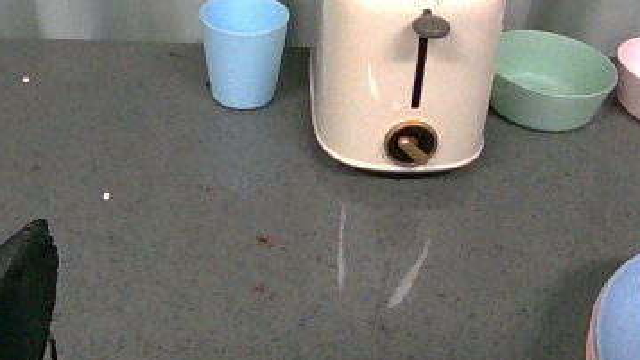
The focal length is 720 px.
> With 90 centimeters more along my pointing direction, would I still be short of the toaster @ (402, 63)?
No
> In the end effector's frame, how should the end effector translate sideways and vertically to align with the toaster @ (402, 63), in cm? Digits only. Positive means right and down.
[+7.4, +15.8]
